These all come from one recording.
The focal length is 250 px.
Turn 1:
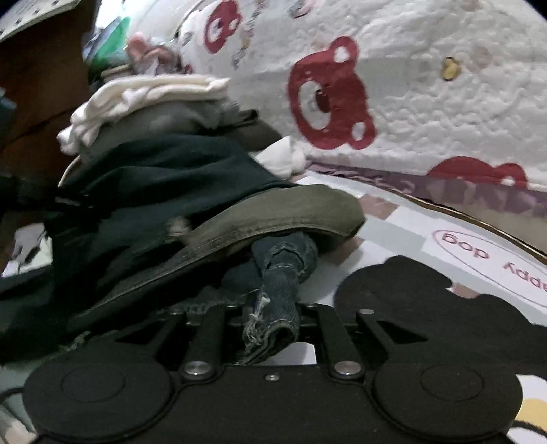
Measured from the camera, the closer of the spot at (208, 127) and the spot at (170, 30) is the spot at (208, 127).
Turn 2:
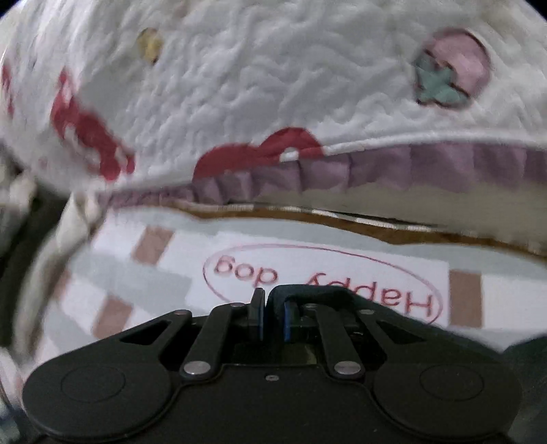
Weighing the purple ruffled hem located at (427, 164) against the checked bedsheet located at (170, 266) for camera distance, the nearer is the purple ruffled hem.
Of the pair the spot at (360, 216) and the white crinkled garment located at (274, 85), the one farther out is the spot at (360, 216).
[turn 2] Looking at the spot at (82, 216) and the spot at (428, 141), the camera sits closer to the spot at (428, 141).
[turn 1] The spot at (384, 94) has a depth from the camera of 14.7 in.
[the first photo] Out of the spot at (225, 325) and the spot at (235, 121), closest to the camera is the spot at (225, 325).
